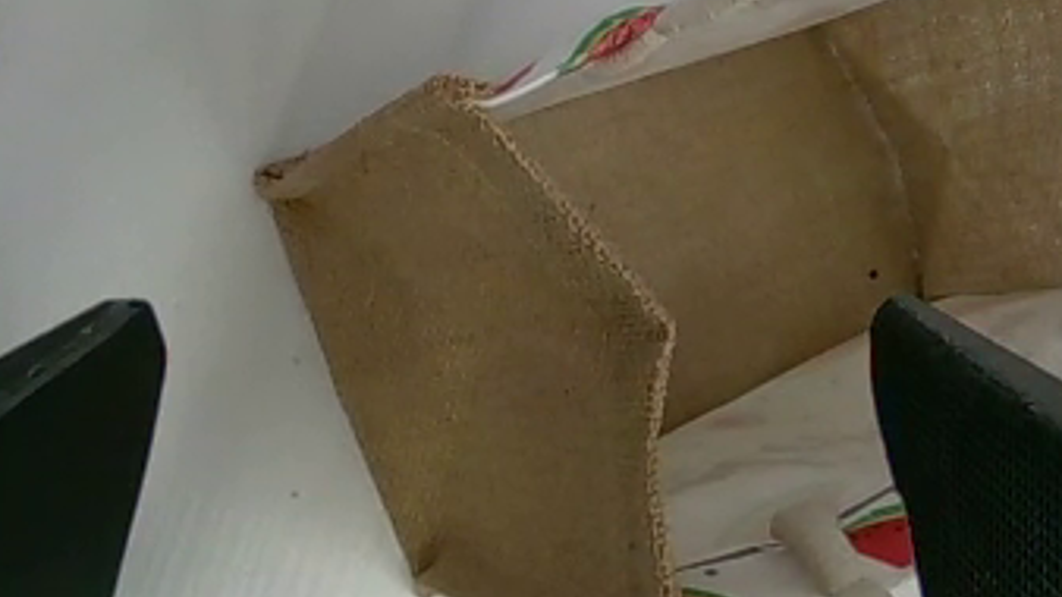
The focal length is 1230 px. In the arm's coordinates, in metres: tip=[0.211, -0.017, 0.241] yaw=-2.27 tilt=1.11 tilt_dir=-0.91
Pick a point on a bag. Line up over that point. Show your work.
Bag: pixel (560, 262)
Spot straight below the gripper: (215, 381)
Error right in the image ≈ 0.042 m
Error up in the image ≈ 0.018 m
Image right, in the arm's axes = (cos(yaw), sin(yaw)) = (cos(-2.27), sin(-2.27)) = (-0.644, -0.765)
Image up, in the arm's axes = (-sin(yaw), cos(yaw)) = (0.765, -0.644)
Move = error right × image right + error up × image up = 0.042 × (-0.644, -0.765) + 0.018 × (0.765, -0.644) = (-0.013, -0.044) m
Target = tip + move = (0.211, -0.017) + (-0.013, -0.044) = (0.198, -0.061) m
Length of the move = √((-0.013)² + (-0.044)²) = 0.046 m
Lined up to begin with (within 0.02 m)? 0.046 ≥ 0.02, so no
